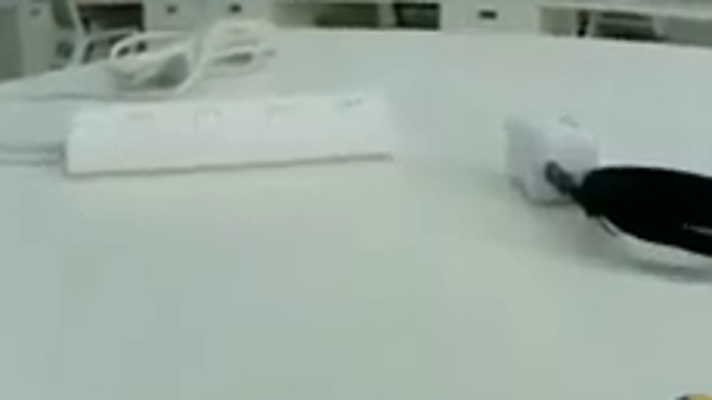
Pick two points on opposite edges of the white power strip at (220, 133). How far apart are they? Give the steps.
Actual size ≈ 20.5 cm
Edge pixels: (65, 141), (392, 125)
Apparent size = √((392 − 65)² + (141 − 125)²) = 327 px
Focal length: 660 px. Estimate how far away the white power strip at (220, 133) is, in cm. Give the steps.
Distance = focal length × actual size / apparent size = 660 × 20.5 / 327 = 41.4 cm
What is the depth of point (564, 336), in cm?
20.1
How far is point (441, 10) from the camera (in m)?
2.590
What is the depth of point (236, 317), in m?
0.223
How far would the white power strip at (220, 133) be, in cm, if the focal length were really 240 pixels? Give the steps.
Distance = focal length × actual size / apparent size = 240 × 20.5 / 327 = 15.0 cm
